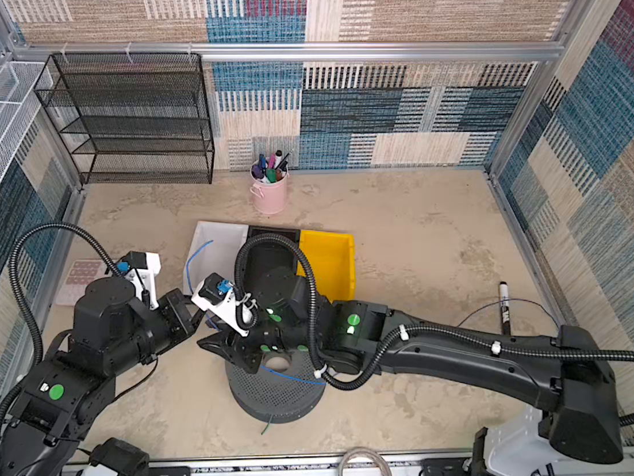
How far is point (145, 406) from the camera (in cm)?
83.6
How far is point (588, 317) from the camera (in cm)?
92.6
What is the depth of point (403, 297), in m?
0.98
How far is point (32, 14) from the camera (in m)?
0.91
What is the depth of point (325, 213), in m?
1.15
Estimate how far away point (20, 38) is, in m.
0.95
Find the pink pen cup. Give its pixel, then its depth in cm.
(268, 198), 109.5 cm
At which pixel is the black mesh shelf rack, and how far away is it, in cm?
(126, 118), 112.8 cm
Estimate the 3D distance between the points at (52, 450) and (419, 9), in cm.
99.6
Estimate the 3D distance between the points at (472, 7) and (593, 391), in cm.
81.2
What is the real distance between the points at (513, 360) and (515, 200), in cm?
88.7
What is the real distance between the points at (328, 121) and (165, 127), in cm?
43.4
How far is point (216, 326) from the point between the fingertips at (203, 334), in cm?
2.3
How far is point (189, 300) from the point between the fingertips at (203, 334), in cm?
10.7
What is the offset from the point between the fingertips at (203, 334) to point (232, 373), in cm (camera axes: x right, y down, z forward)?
3.5, 10.7, 12.5
